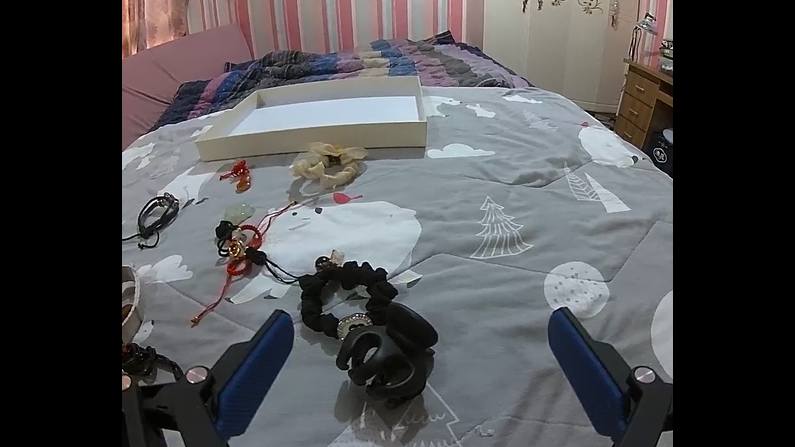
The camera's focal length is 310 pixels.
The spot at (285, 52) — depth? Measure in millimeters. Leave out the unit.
1738
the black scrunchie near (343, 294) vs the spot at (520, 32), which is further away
spot at (520, 32)
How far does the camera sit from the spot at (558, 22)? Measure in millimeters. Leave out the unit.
1923
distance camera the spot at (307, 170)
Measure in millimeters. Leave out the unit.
300
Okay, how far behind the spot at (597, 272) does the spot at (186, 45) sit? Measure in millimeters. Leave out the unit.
1401
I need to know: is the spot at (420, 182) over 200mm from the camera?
yes
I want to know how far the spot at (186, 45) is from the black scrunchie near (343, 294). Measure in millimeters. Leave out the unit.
2491
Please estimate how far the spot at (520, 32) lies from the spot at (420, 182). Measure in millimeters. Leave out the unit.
2474
